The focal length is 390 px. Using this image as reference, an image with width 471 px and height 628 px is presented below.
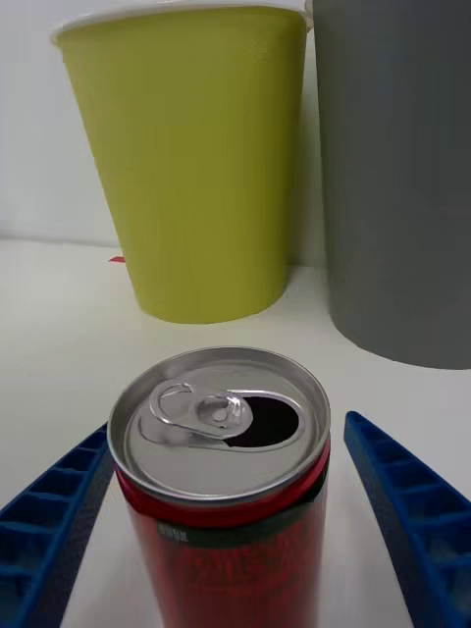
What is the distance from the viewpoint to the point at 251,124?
0.273m

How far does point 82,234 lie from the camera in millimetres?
611

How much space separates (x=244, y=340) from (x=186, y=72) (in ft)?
0.650

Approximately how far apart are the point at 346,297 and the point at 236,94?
0.539 ft

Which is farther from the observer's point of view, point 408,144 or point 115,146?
point 115,146

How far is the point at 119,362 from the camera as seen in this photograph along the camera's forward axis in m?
0.307

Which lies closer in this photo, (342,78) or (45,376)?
(342,78)

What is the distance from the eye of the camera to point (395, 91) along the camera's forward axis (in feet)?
0.652

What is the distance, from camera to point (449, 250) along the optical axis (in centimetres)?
22.7

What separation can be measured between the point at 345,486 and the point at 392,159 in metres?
0.179

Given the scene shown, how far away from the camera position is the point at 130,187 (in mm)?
298

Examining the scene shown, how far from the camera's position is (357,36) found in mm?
202

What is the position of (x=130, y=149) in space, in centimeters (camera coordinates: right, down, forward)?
(-7.3, -12.2, 27.9)

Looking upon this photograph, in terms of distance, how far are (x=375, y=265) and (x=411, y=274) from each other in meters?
0.024

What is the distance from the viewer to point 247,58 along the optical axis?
248 mm

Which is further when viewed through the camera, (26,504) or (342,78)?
(342,78)

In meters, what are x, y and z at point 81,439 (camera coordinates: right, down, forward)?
(-0.091, 0.074, 0.233)

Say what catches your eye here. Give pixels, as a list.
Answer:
- can (224, 491)
